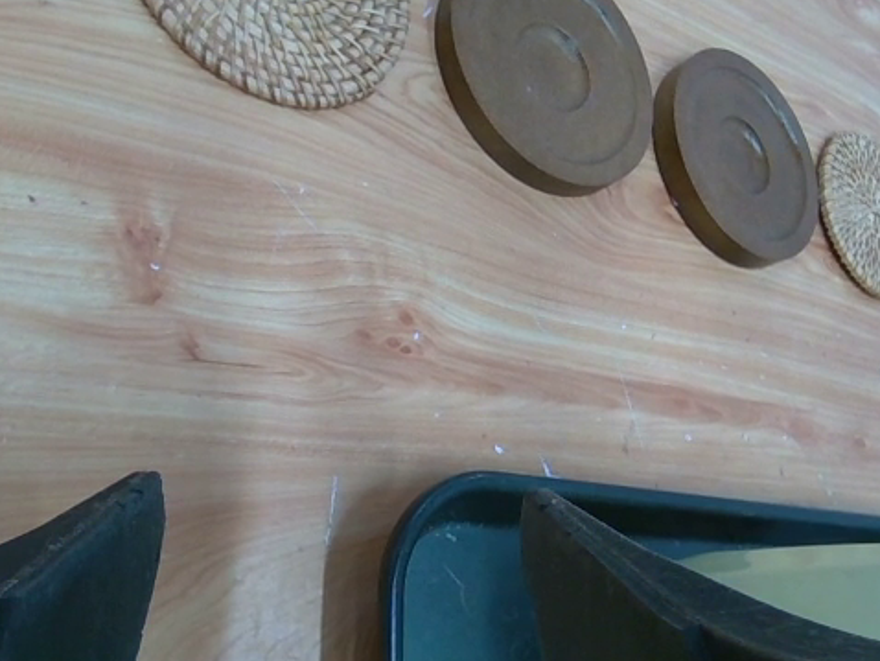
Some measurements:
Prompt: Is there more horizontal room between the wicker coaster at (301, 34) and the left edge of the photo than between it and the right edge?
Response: no

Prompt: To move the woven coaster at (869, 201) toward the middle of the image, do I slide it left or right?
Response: left

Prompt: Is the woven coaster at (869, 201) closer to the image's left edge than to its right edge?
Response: no

